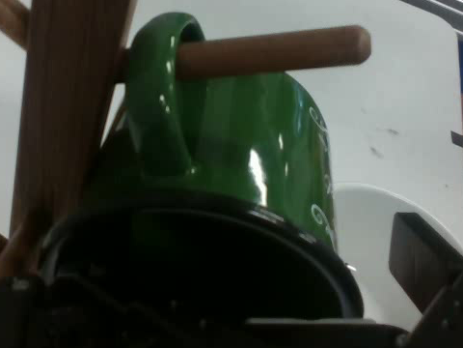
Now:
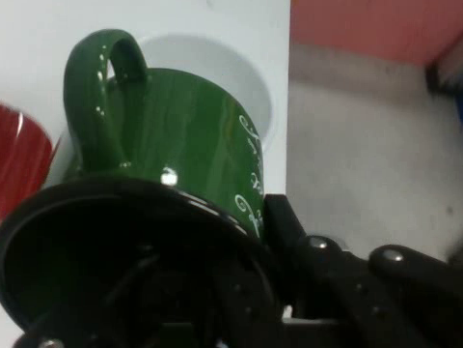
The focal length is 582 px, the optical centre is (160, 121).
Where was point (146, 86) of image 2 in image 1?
moved
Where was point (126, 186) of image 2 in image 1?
moved
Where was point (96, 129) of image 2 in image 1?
moved
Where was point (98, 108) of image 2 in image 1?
moved
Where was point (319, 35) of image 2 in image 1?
hidden
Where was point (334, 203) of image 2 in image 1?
out of view
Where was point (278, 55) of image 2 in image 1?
[457, 225]
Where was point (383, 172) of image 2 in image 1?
out of view
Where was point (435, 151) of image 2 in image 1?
out of view
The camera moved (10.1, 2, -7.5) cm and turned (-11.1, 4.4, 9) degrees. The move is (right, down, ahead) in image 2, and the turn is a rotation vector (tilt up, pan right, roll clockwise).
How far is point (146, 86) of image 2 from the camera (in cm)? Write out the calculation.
In image 1: it moved, so can't triangulate
Estimated depth ≈ 16.9 cm
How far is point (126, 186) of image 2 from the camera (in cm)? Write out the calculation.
In image 1: it moved, so can't triangulate
Estimated depth ≈ 12.9 cm
